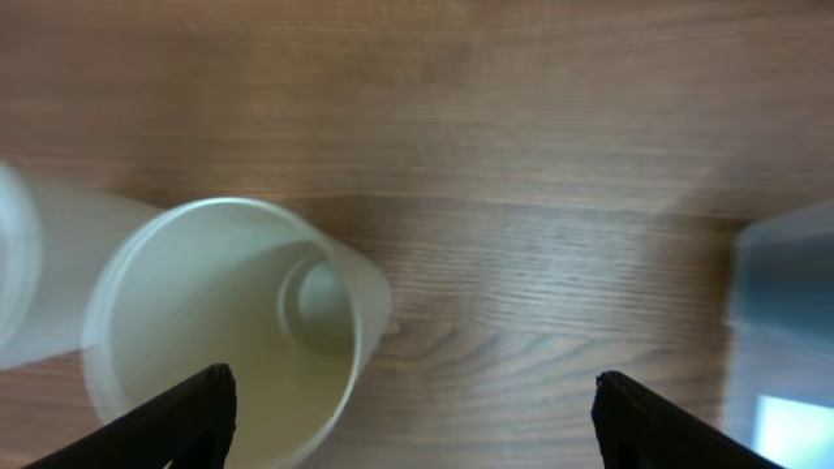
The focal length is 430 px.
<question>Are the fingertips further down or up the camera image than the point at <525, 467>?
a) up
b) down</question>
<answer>a</answer>
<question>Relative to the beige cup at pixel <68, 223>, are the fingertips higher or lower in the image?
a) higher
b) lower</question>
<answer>b</answer>
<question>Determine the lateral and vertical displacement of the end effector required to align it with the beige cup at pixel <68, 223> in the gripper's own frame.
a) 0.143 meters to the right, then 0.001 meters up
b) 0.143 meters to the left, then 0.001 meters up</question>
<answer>b</answer>
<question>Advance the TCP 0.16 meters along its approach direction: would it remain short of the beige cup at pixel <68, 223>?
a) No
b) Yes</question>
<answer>a</answer>
